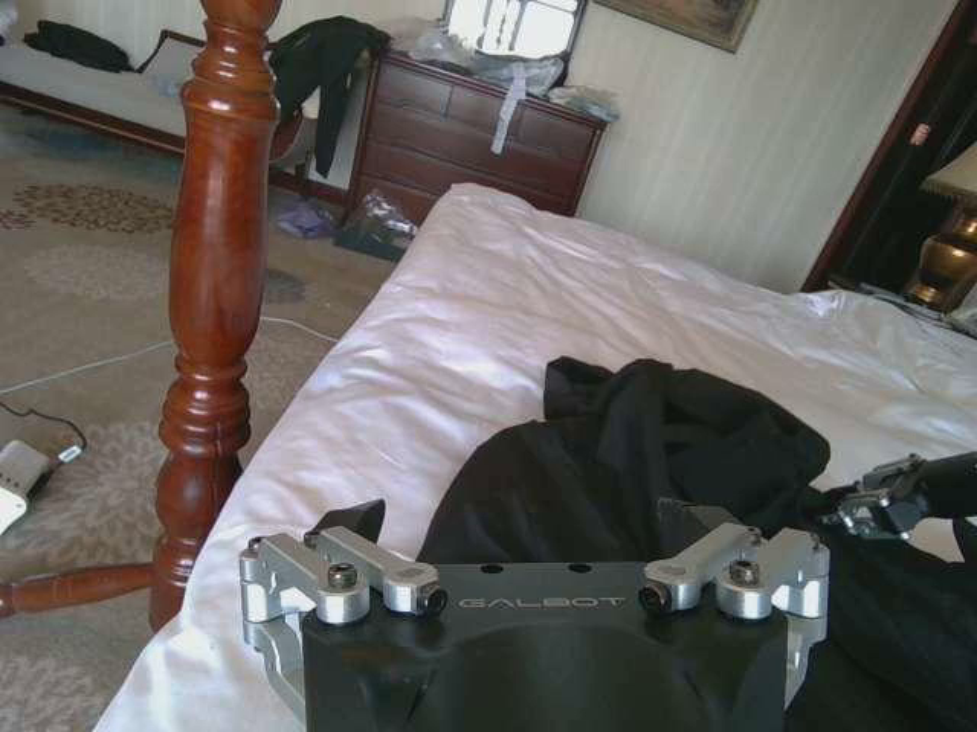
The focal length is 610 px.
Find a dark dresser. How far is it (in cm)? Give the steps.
Pixel: (429, 118)
Opposite edges: (362, 125), (580, 195)
Apparent size = √((580 − 362)² + (195 − 125)²) = 229 px
True size ≈ 113.1 cm
Depth = focal length × true size ÷ apparent size = 610 × 113.1 ÷ 229 = 301.3 cm
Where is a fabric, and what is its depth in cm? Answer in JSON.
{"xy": [504, 285], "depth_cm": 96.5}
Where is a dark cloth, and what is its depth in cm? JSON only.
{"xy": [66, 41], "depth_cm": 302.8}
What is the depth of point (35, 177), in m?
2.478
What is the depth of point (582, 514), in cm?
41.2
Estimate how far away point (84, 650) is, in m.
0.894
